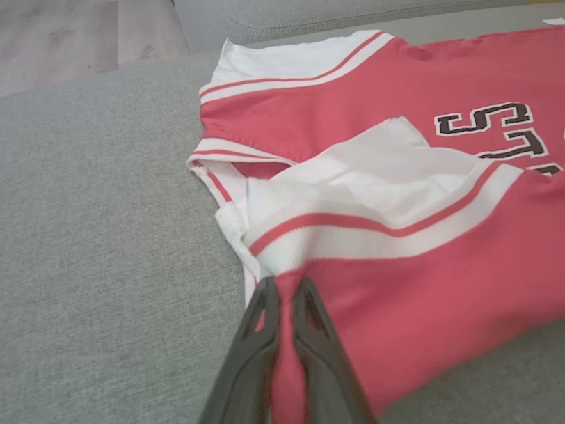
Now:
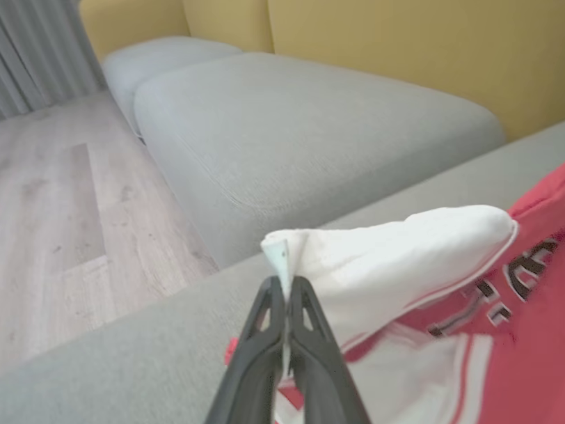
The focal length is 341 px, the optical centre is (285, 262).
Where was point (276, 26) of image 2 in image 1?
out of view
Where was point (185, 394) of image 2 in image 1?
[124, 96]
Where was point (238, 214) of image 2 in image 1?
[232, 33]
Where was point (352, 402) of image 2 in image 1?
on the gripper
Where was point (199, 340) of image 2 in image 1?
[150, 73]
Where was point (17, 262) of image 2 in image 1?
hidden
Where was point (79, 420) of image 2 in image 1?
[37, 108]
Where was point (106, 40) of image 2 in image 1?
out of view
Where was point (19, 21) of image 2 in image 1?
out of view
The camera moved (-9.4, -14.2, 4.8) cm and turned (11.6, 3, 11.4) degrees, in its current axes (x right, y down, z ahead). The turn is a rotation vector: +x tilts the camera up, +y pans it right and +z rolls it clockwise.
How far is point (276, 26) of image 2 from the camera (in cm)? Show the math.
Match in image 1: out of view, so can't triangulate
Depth: about 128.9 cm
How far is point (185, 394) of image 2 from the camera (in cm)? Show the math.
Match in image 1: (124, 96)
Lens distortion: small
Without the rotation = (124, 96) rotated by (-11.6, -3, -11.4) degrees = (91, 205)
Shift in y = 205 - 394 = -189 px
Pixels from centre = 205 - 262 = -57 px
Depth = (focal length * move down - pixels from centre * move ahead) / shift = (341 * (-14.2) - (-57) * 4.8) / (-189) = (-4842.2 - (-273.6)) / (-189) = -4568.6 / (-189) = 24.2 cm
